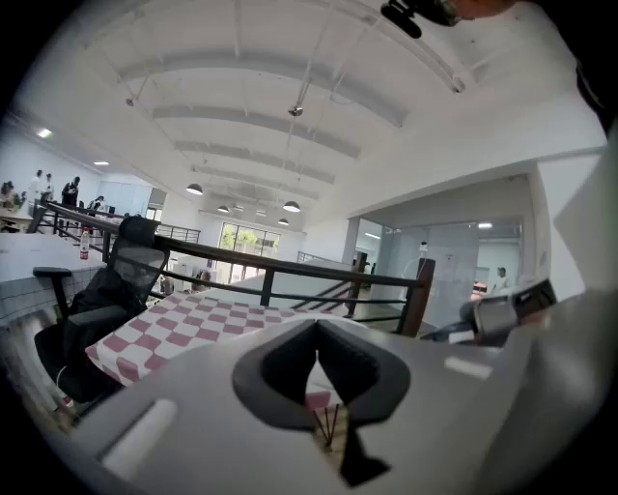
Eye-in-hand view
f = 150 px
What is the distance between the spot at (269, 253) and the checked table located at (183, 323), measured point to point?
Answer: The direct distance between the spot at (269, 253) and the checked table located at (183, 323) works out to 17.6 ft.
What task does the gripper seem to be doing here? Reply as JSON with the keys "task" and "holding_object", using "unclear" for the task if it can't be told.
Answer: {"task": "unclear", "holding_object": false}
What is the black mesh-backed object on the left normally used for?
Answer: Sitting on at a desk
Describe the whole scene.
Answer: This is a wide fisheye view of a bright, white-walled indoor space with a high ceiling, exposed beams and hanging lamps. A dark railing runs across the middle, with a table covered in a checked cloth and a black office chair in front of it. Some people are visible in the background on the left and right, and the dark gripper fingers are at the bottom of the view.
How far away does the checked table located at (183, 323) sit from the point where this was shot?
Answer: The distance between the lens and the checked table located at (183, 323) is 1.4 ft.
